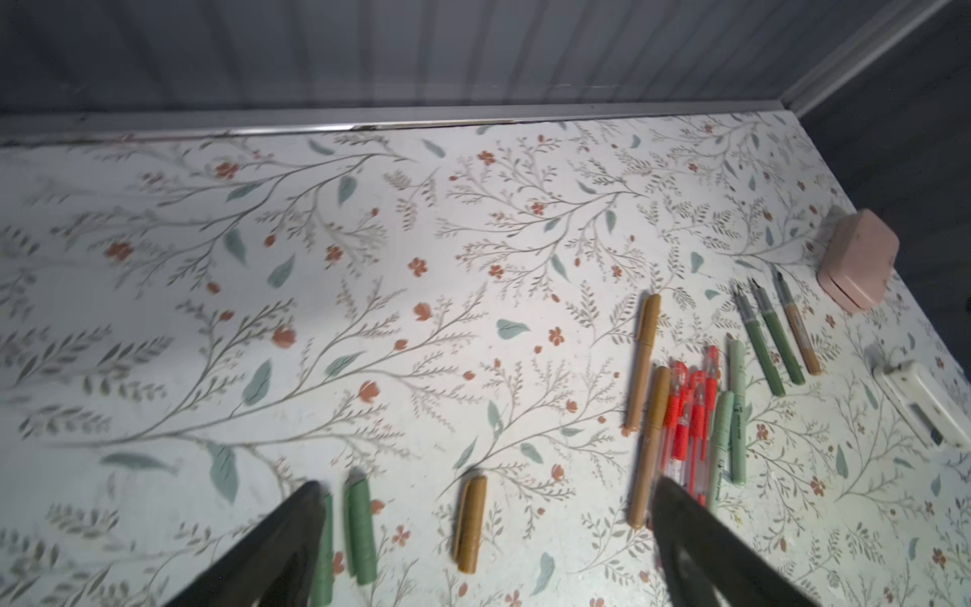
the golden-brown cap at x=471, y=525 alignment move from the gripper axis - Left 1 cm and down 15 cm
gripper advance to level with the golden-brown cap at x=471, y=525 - 9 cm
